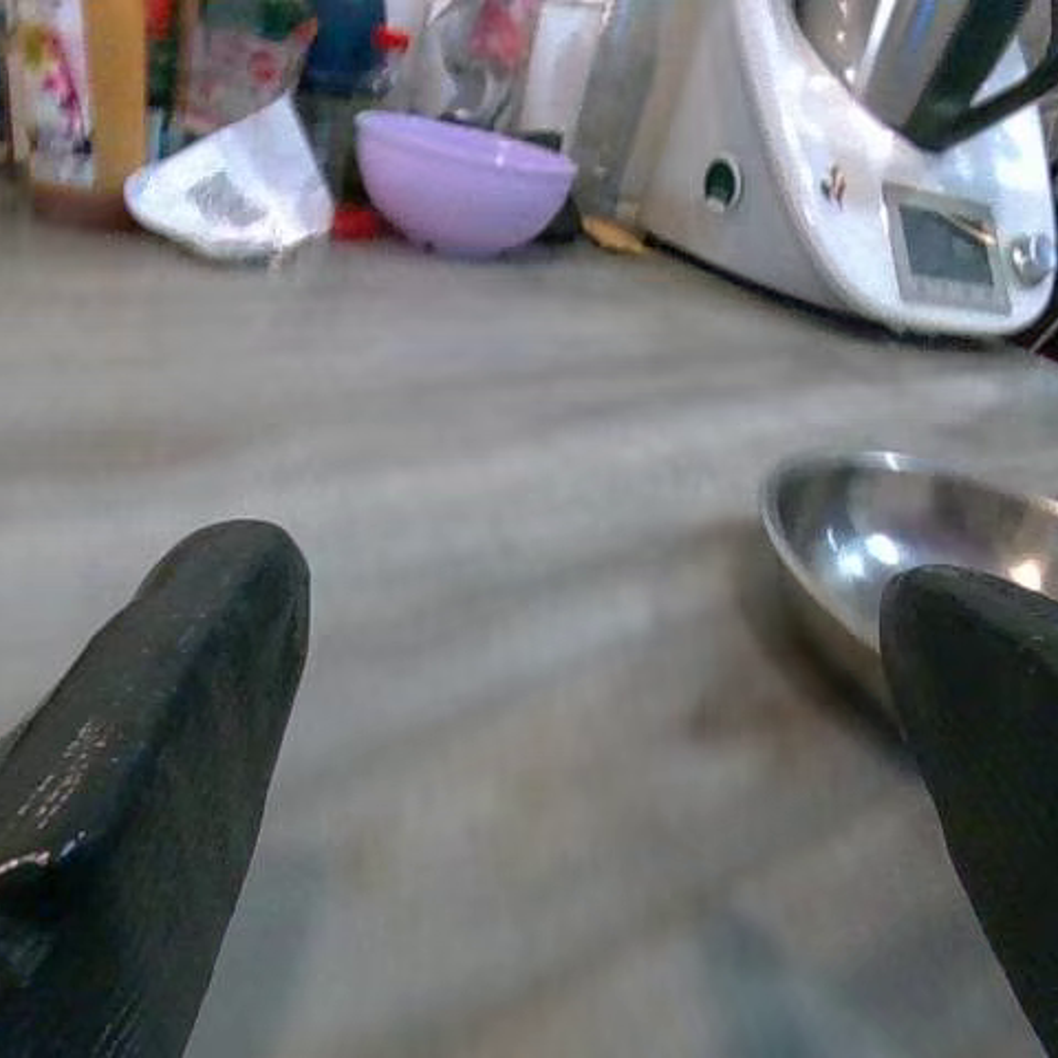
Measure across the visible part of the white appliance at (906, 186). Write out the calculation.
Real span ≈ 31.1 cm
Edge pixels: (676, 110), (1054, 236)
Span in the image = sqrt((1054 - 676)^2 + (236 - 110)^2) = 398 px
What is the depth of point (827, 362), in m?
0.54
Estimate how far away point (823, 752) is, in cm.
21.8
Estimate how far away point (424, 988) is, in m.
0.14
